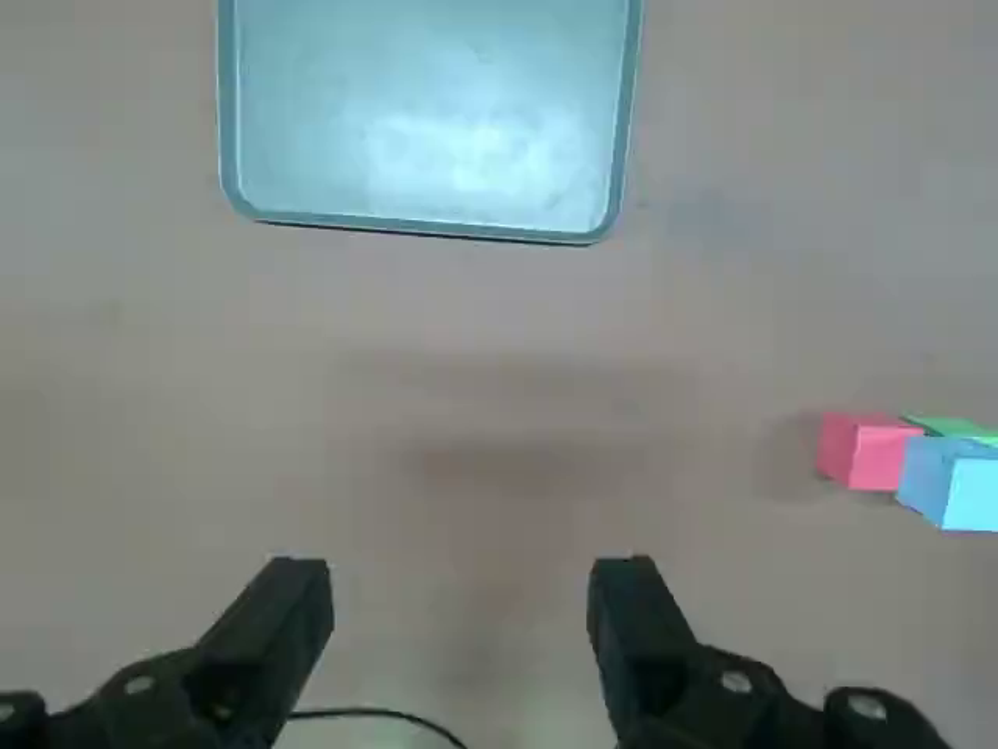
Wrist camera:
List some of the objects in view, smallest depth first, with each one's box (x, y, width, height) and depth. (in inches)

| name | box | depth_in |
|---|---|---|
| blue block | [897, 437, 101, 95] | 18.7 |
| light blue tray | [218, 0, 424, 243] | 20.5 |
| pink block | [817, 414, 106, 78] | 21.0 |
| green block | [901, 415, 97, 31] | 22.1 |

